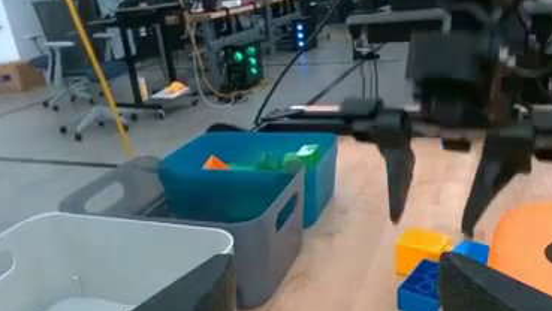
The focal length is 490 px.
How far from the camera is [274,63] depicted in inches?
216.35

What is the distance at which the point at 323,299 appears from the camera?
38.6 cm

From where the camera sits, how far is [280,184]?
0.48m

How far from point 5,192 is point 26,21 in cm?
364.6

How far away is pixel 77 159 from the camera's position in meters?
3.54

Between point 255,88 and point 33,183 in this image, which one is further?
point 255,88

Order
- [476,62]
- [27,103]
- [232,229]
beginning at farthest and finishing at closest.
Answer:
[27,103] → [232,229] → [476,62]

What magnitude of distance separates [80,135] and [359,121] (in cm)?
401.2

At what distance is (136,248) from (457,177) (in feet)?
1.27

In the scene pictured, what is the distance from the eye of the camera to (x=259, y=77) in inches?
199.27

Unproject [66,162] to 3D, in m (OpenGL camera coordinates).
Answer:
(-1.494, -0.051, -3.491)

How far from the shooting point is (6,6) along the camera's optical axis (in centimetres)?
574.3

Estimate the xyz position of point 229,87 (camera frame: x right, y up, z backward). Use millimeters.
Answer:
(-464, 679, -4943)

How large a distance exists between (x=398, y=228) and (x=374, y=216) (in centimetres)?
3.6

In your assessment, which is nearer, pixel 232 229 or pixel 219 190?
pixel 232 229

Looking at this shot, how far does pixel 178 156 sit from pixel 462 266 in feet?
1.64

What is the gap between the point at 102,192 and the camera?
48.1 cm

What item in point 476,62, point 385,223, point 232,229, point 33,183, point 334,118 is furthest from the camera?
point 33,183

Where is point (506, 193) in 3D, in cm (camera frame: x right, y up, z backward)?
(25.5, -4.2, -52.6)

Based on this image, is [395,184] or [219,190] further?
[219,190]

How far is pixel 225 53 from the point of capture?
492.8cm

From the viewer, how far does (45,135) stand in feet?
13.98

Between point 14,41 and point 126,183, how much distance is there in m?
6.26
